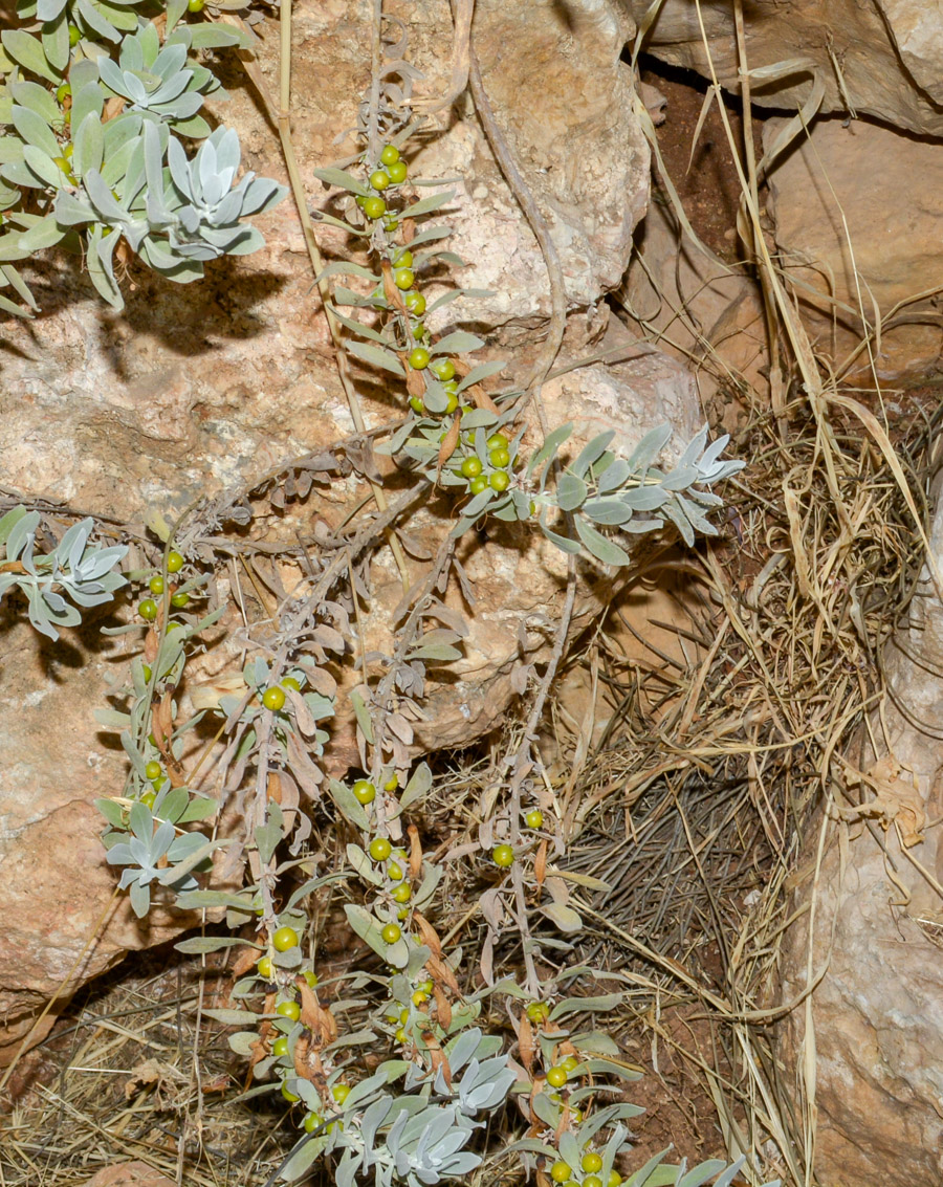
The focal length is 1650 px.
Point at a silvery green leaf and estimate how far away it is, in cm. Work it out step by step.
Location: (104, 265)
Endpoints: (97, 226), (112, 308)
Size in the image = √((112 − 97)² + (308 − 226)²) = 83 px
Actual size ≈ 2.6 cm
Distance from the camera = focal length × actual size / size in the image = 1650 × 2.6 / 83 = 51.7 cm
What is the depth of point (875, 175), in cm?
69.9
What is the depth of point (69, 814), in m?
0.623
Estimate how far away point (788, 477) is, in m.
0.690
